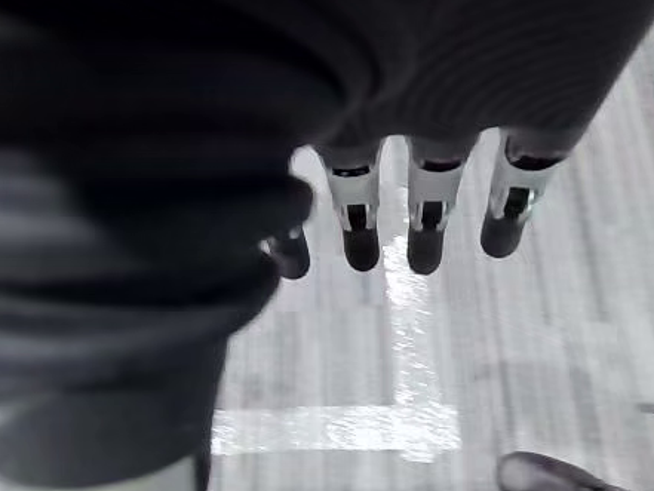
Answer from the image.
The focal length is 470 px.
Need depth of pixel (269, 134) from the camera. Around 6.4 cm
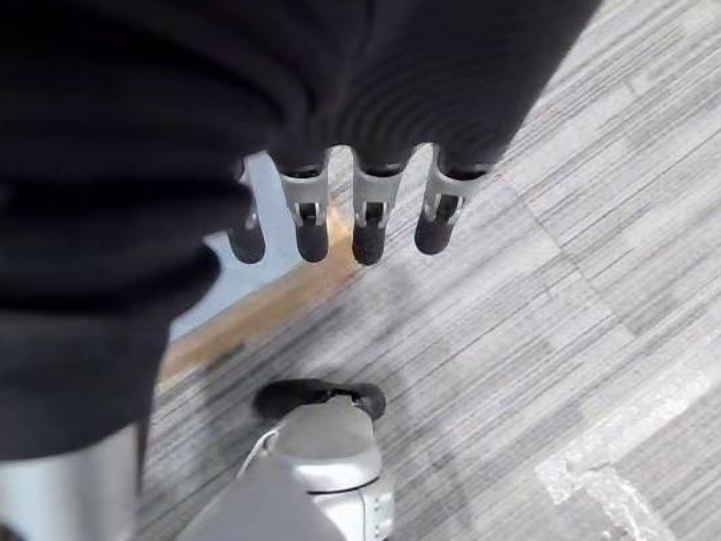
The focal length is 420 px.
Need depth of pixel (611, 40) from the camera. Around 58.4 cm
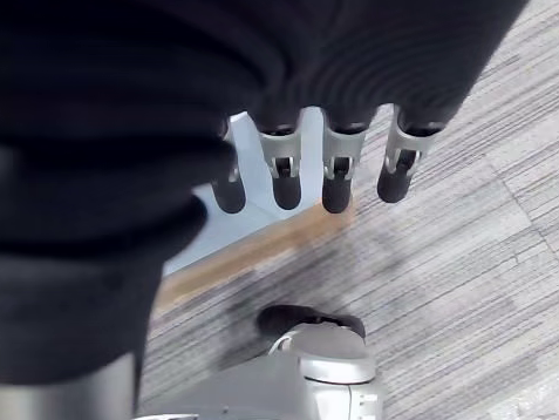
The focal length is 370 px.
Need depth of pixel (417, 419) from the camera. Around 54.7 cm
